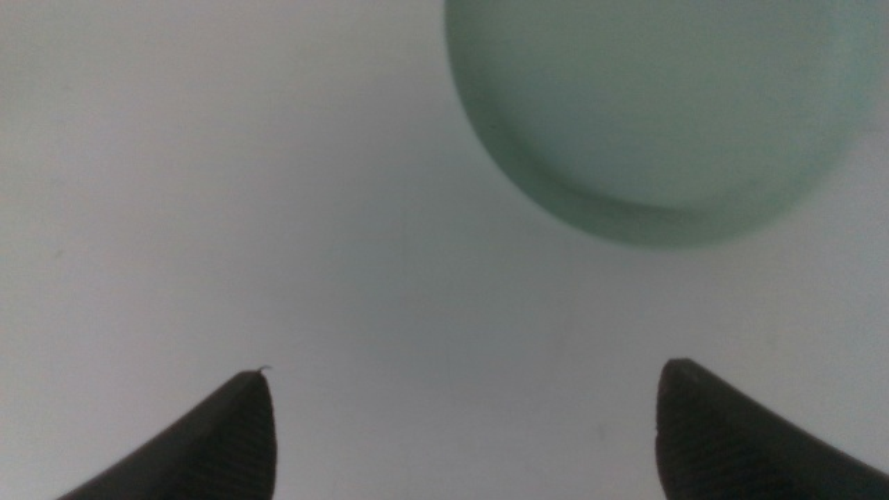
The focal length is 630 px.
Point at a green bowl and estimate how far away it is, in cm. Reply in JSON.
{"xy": [667, 113], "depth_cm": 27.5}
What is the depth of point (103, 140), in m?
0.260
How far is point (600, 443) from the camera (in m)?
0.281
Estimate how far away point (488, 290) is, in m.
0.275
